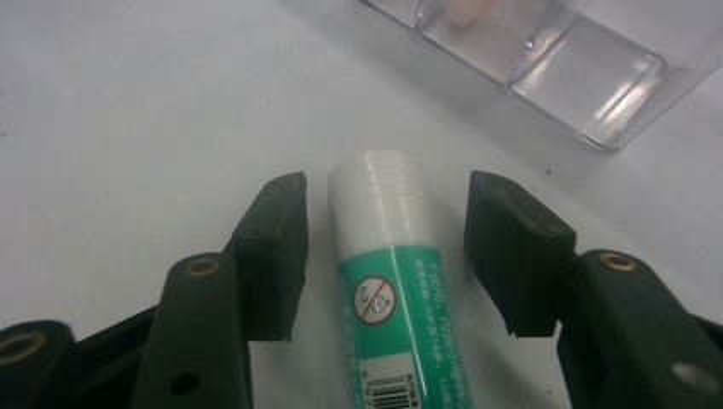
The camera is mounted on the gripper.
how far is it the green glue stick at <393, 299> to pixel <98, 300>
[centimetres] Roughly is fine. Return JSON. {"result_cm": 8}
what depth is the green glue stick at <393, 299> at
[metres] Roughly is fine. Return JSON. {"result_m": 0.08}
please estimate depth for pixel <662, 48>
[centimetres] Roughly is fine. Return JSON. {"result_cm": 15}
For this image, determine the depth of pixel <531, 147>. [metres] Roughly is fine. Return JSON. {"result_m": 0.12}
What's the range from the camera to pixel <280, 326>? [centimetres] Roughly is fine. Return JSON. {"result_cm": 7}
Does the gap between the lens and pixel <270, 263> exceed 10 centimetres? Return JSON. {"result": false}
